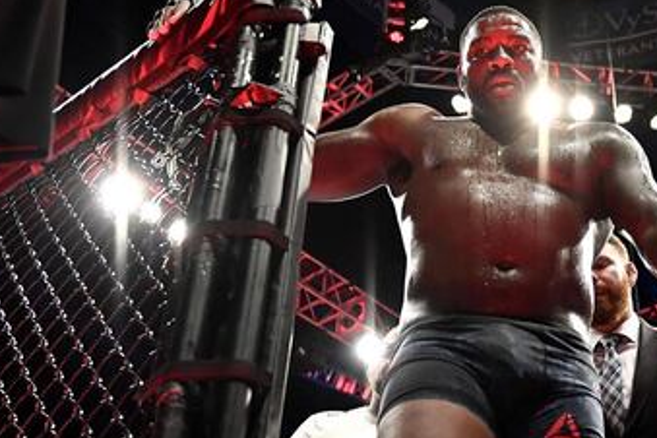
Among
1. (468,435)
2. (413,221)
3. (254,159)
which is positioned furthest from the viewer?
(413,221)

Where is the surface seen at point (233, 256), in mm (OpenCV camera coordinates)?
(-135, 54, 1486)

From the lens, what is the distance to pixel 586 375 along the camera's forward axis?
2.44m

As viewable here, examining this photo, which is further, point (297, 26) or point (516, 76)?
point (516, 76)

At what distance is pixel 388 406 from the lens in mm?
2348

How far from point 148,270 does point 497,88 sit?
4.29ft

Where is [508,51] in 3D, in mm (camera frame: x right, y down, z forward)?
(551, -513, 3028)

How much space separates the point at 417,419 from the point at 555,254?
64cm

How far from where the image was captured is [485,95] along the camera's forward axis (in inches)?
117

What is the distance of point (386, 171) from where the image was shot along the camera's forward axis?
289cm

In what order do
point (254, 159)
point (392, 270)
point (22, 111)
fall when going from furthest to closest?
point (392, 270), point (254, 159), point (22, 111)

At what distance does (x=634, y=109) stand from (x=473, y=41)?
708 centimetres

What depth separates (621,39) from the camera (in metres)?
10.1

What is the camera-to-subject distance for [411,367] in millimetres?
2364

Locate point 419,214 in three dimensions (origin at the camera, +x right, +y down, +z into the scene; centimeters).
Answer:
(25, -1, 269)

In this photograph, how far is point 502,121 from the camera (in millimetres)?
2892

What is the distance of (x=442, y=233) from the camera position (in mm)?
2611

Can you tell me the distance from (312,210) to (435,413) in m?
11.7

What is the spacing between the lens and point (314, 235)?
13793 mm

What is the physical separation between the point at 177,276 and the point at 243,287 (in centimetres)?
13

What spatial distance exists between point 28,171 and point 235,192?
3.12 ft

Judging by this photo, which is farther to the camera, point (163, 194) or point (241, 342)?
point (163, 194)

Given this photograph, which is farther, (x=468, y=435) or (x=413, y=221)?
(x=413, y=221)
